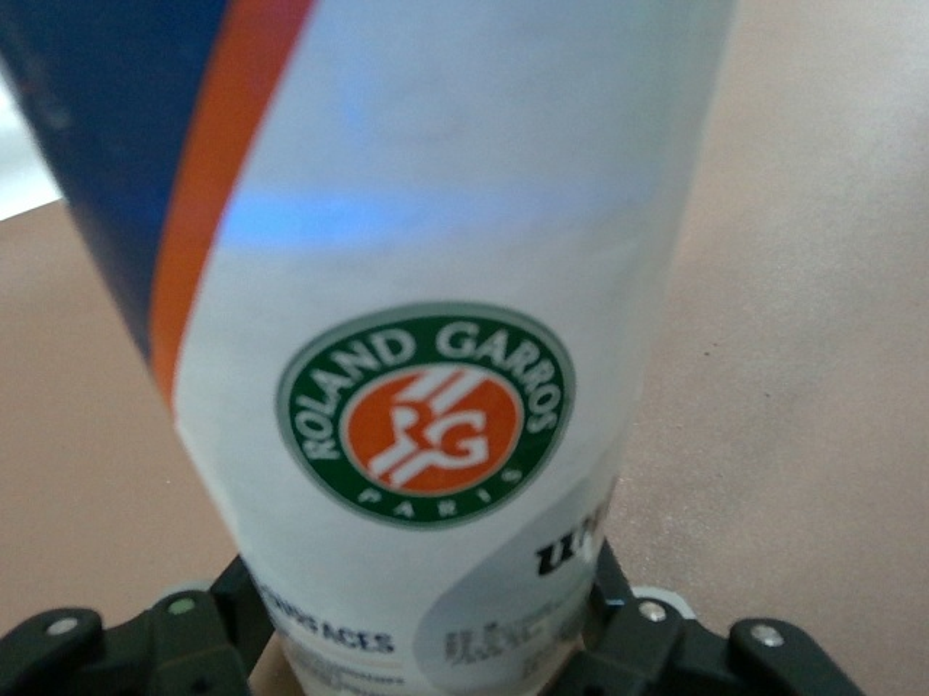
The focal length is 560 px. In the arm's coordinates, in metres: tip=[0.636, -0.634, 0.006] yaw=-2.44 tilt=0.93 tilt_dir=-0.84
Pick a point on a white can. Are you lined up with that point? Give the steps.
White can: at (437, 321)
Where the gripper would land if it went straight down: (436, 578)
Gap right in the picture ≈ 0.014 m
Gap up in the picture ≈ -0.036 m (measured parallel to the ground, though from here the point appears above the landing spot)
Picture right, in the arm's axes = (cos(yaw), sin(yaw)) = (cos(-2.44), sin(-2.44)) = (-0.764, -0.645)
Picture up, in the arm's axes = (-sin(yaw), cos(yaw)) = (0.645, -0.764)
Move = gap right × picture right + gap up × picture up = 0.014 × (-0.764, -0.645) + (-0.036) × (0.645, -0.764) = (-0.034, 0.018) m
Goal = tip + move = (0.636, -0.634) + (-0.034, 0.018) = (0.602, -0.616) m
Distance to move = √((-0.034)² + 0.018²) = 0.038 m
Lined up (within 0.02 m)? 0.038 ≥ 0.02, so no
